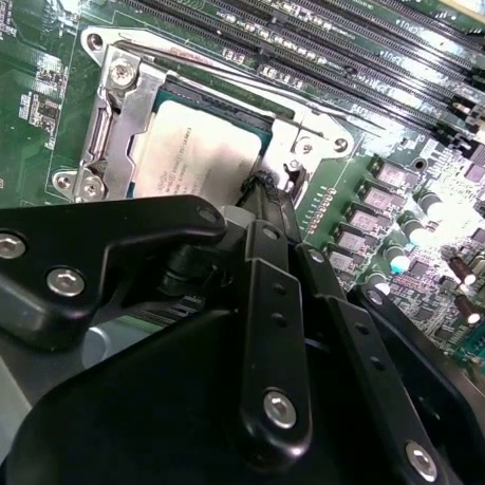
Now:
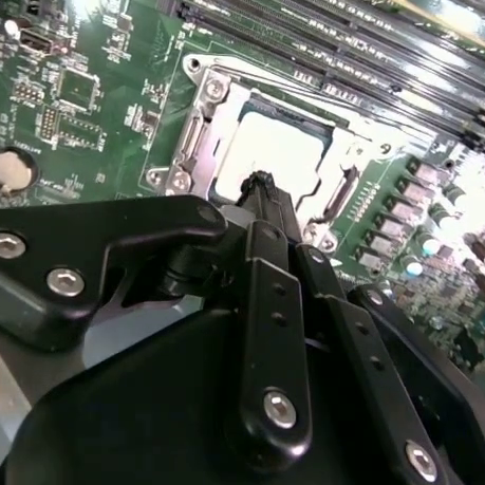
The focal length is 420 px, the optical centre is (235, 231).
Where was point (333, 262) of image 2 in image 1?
hidden
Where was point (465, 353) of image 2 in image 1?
hidden
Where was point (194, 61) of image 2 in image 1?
[96, 37]
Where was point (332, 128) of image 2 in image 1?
[272, 120]
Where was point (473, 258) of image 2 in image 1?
[452, 275]
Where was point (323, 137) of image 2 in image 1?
[262, 132]
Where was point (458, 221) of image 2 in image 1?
[432, 233]
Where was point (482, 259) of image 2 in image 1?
[462, 278]
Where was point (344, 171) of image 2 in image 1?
[291, 173]
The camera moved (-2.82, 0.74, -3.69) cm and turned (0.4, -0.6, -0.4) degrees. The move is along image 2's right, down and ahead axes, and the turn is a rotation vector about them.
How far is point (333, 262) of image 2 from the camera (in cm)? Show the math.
In image 1: hidden, so can't triangulate
Depth by eye ≈ 22.7 cm
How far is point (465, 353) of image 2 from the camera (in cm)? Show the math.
In image 1: hidden, so can't triangulate
Depth by eye ≈ 23.9 cm
